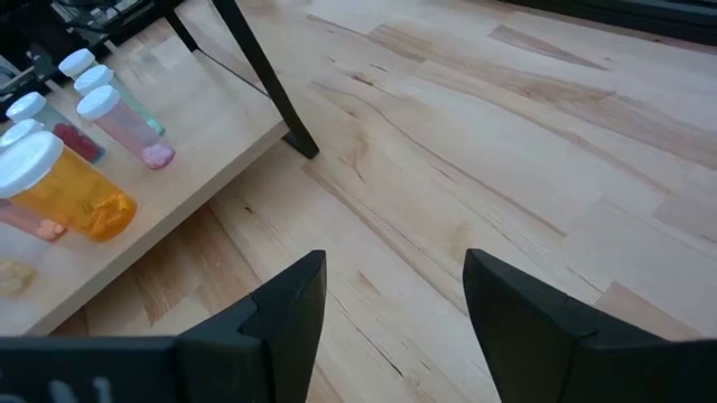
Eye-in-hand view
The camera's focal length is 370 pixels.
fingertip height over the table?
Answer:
I'd estimate 4.0 inches.
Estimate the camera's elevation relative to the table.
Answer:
It's 7.8 inches up.
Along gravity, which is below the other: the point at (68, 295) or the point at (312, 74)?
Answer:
It's the point at (312, 74).
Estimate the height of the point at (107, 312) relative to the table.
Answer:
Its height is 0.0 inches.
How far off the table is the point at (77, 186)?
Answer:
Its height is 3.4 inches.
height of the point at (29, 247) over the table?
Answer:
It's 1.7 inches up.
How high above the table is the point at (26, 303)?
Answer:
Its height is 1.7 inches.
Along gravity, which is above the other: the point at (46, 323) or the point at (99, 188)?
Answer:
The point at (99, 188) is higher.
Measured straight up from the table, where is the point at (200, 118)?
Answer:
It's 1.7 inches up.
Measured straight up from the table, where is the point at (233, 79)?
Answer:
It's 1.7 inches up.
